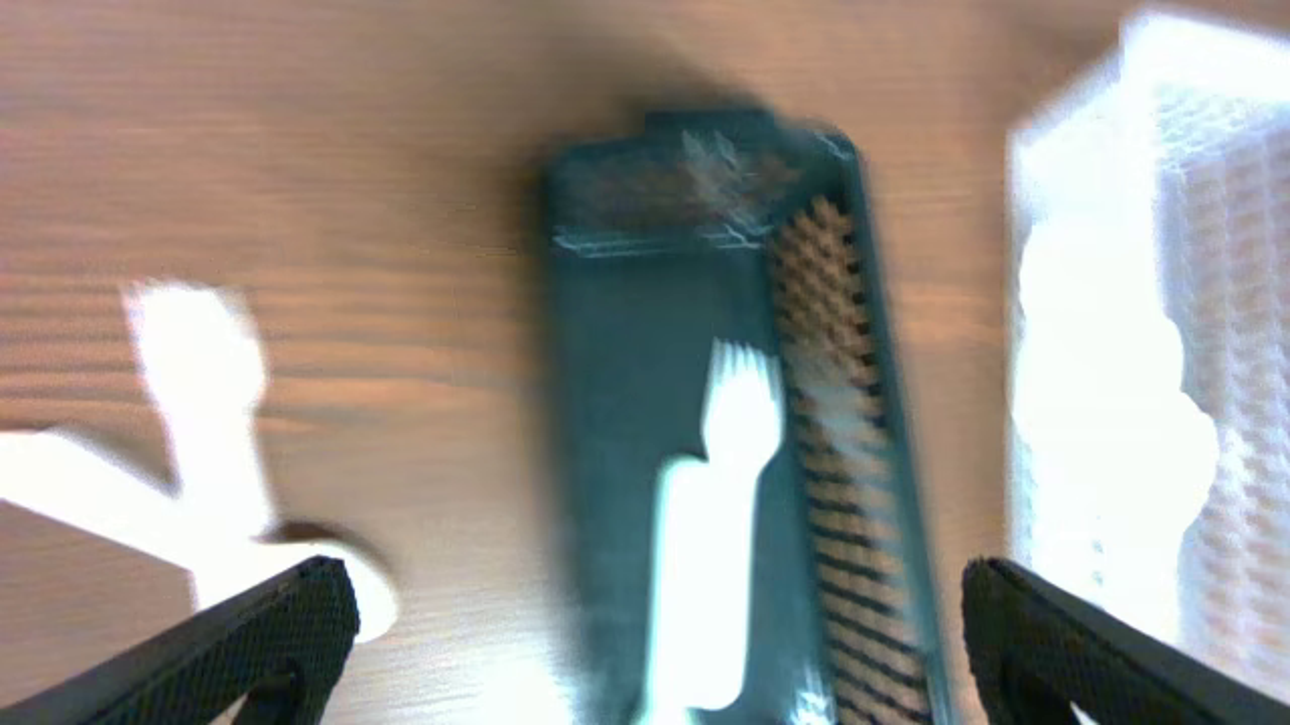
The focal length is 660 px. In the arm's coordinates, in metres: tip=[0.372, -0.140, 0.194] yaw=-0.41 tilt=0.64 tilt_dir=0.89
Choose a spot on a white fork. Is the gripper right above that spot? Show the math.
White fork: at (706, 514)
Where the gripper would land: (558, 508)
Offset right in the image ≈ 0.068 m
Offset up in the image ≈ -0.002 m
Image right, in the arm's axes = (cos(yaw), sin(yaw)) = (cos(-0.41), sin(-0.41)) = (0.917, -0.399)
Image up, in the arm's axes = (-sin(yaw), cos(yaw)) = (0.399, 0.917)
Move = offset right * image right + offset up * image up = 0.068 * (0.917, -0.399) + (-0.002) * (0.399, 0.917) = (0.062, -0.029) m
Target = tip + move = (0.372, -0.140) + (0.062, -0.029) = (0.434, -0.169) m
Distance to move = sqrt(0.062^2 + (-0.029)^2) = 0.068 m
Lined up (within 0.02 m)? 0.068 >= 0.02, so no
